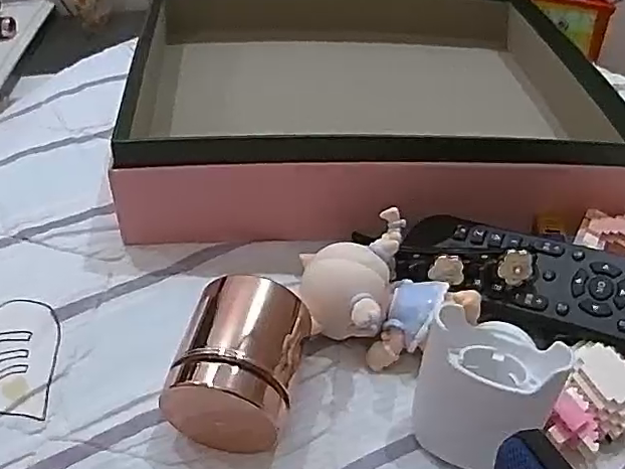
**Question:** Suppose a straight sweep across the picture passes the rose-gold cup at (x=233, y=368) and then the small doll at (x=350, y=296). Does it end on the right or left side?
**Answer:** Right

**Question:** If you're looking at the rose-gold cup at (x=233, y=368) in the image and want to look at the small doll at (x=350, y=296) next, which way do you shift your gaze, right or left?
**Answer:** Right

